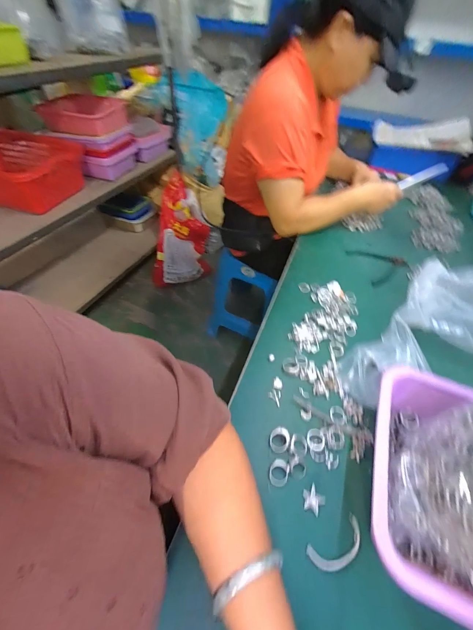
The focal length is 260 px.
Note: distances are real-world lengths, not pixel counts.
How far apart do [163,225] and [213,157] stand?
49.8 cm

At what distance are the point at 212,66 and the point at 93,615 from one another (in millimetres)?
2854

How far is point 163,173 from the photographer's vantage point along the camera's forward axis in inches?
55.56

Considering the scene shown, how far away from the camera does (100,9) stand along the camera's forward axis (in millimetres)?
813

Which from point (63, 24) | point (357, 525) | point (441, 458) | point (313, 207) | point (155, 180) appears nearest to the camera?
point (441, 458)

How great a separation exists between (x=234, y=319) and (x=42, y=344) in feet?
3.536

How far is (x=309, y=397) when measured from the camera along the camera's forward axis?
39.0 centimetres

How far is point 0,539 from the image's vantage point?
125 millimetres

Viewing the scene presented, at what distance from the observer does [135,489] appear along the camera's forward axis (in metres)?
0.195

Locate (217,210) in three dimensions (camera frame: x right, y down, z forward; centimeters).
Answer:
(-10.6, -58.8, 145.9)

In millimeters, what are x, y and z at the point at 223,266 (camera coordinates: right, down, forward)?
(-49, -188, 1003)

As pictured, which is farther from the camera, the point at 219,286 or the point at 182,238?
the point at 182,238

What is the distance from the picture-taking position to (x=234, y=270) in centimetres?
100.8

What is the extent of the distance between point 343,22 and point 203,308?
3.942ft

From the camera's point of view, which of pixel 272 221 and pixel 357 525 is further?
pixel 272 221

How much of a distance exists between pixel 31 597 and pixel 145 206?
1602 mm

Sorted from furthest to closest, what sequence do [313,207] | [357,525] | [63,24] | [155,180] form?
[155,180], [63,24], [313,207], [357,525]

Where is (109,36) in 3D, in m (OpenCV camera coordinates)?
(-0.417, -0.917, 0.855)

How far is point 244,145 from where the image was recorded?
63.9 centimetres

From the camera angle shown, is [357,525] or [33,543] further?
[357,525]

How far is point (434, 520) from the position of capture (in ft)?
0.799

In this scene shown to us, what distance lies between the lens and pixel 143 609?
0.185 meters

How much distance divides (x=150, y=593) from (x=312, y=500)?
7.50 inches
